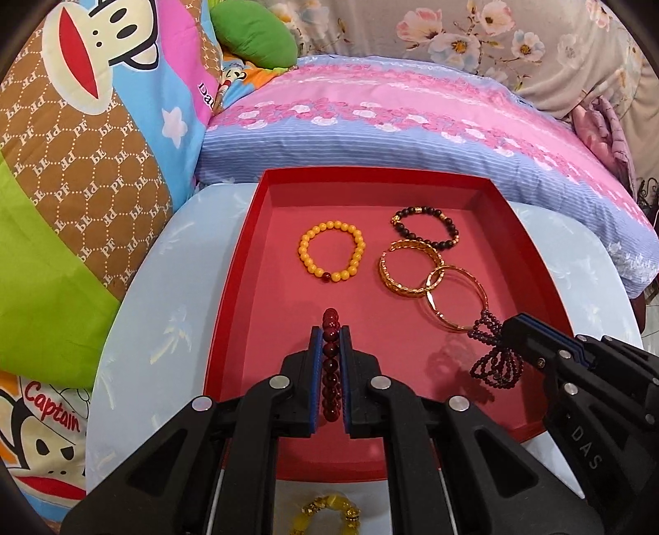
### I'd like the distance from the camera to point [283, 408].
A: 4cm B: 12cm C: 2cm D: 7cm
D: 7cm

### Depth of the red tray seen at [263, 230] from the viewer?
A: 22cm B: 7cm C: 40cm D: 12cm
A: 22cm

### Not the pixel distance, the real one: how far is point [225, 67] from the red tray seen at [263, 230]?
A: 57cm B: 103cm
A: 57cm

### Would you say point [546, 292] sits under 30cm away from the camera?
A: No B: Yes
B: Yes

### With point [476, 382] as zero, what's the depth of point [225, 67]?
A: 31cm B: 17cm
A: 31cm

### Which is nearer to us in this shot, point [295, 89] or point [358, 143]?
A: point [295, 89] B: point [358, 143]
B: point [358, 143]

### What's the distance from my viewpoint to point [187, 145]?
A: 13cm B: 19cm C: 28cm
C: 28cm

